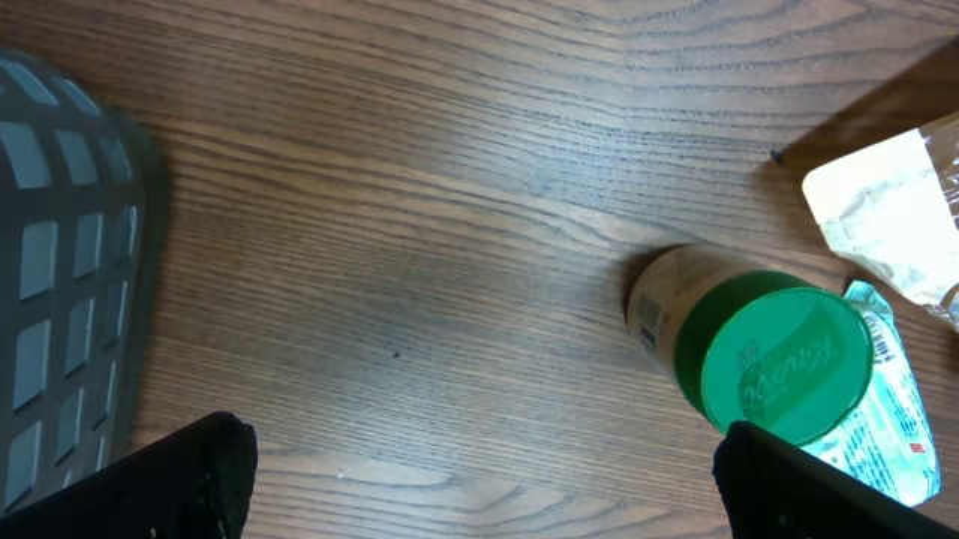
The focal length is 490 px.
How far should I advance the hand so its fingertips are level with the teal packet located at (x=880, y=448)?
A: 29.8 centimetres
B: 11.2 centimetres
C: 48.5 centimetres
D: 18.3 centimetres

B

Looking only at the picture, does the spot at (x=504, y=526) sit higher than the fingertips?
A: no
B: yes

A

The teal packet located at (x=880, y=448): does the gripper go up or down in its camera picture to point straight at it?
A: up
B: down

B

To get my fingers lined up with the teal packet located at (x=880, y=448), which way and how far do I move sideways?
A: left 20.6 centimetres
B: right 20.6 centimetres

B

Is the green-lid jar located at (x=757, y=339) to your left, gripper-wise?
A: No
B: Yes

A

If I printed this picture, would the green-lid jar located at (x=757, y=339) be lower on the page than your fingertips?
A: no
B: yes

A

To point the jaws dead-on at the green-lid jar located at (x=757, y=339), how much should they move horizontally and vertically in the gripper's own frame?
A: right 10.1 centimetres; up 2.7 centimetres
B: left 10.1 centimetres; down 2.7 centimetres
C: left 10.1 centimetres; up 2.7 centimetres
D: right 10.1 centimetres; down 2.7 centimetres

D

